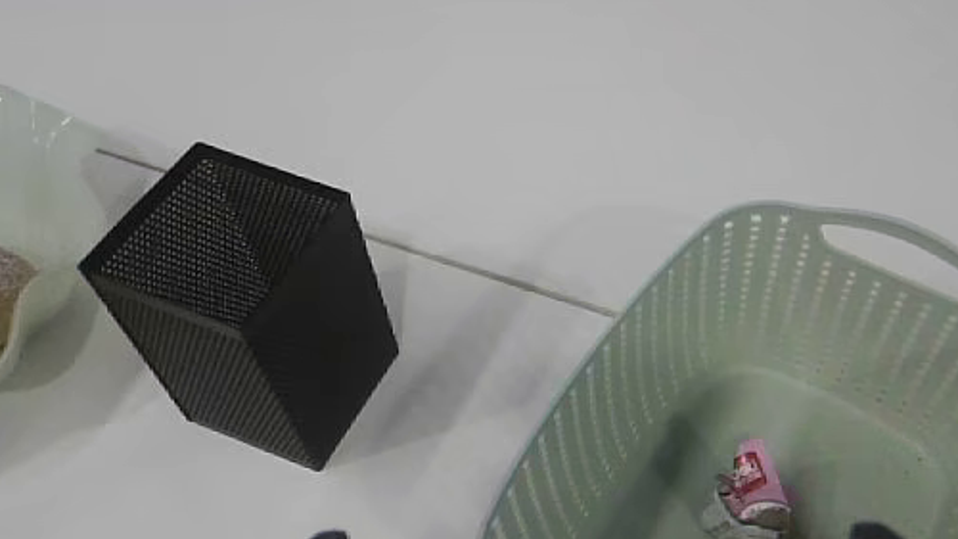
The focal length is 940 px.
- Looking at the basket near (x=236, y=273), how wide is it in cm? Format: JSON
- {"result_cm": 12.3}
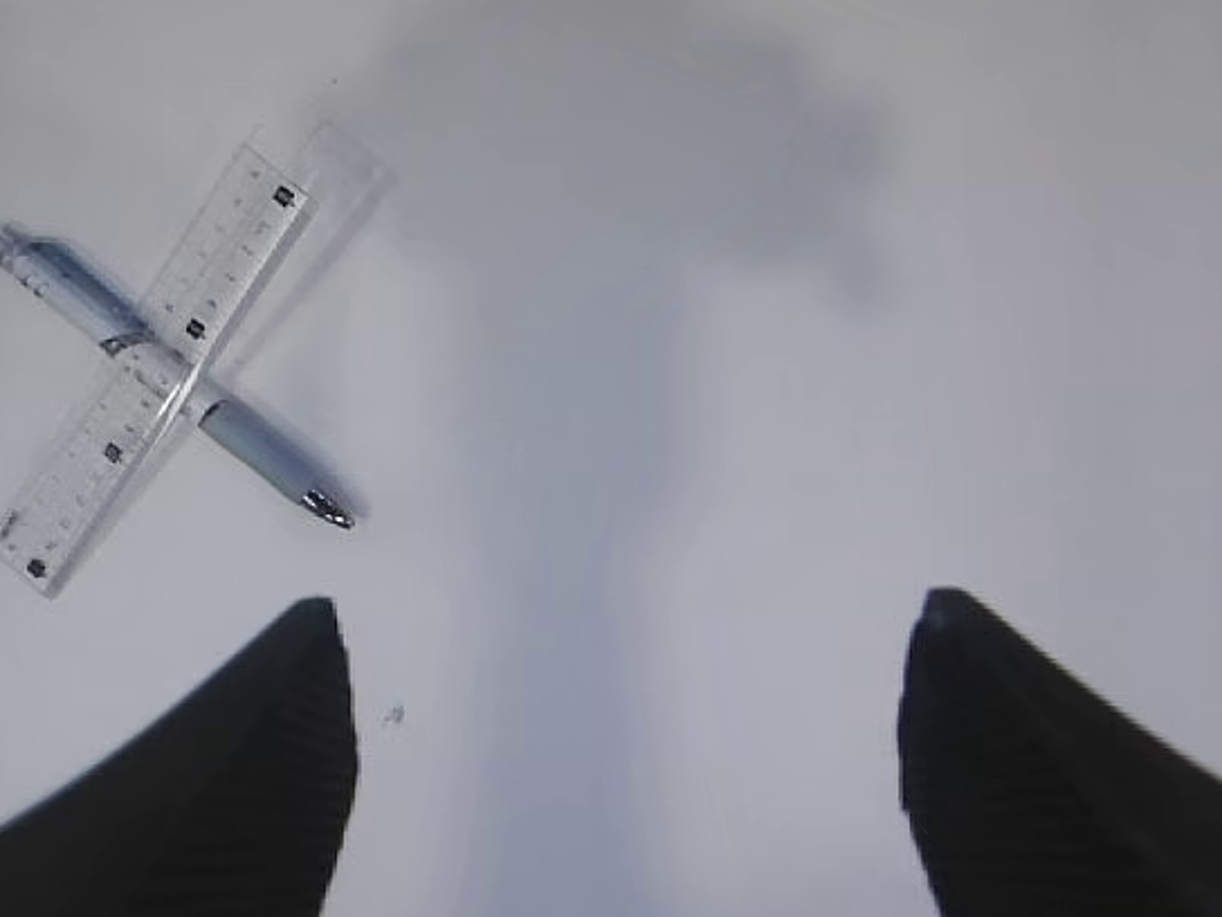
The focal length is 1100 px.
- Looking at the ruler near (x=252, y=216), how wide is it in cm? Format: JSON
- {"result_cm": 2.6}
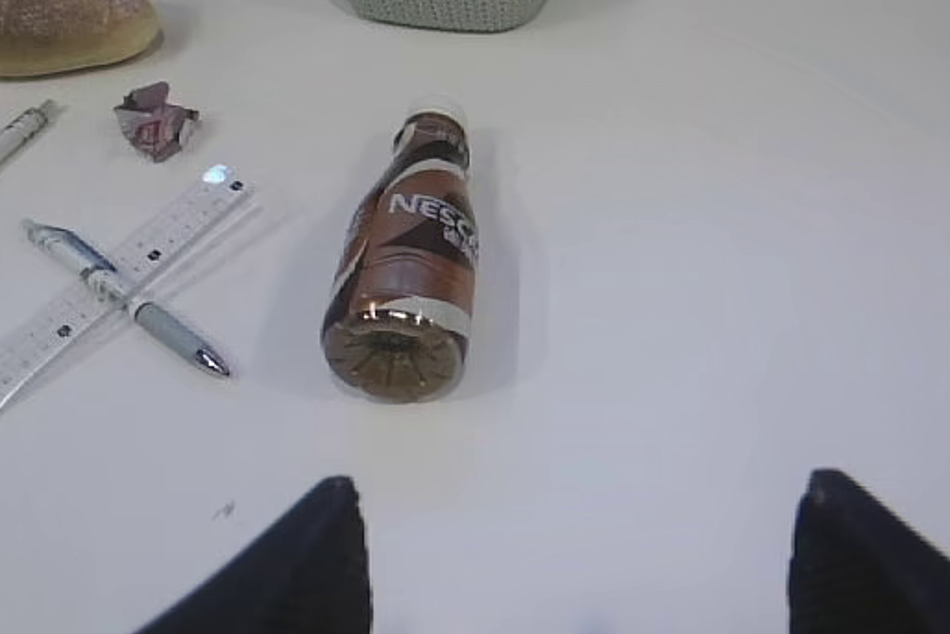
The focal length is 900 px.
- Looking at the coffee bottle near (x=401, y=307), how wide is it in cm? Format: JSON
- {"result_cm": 5.3}
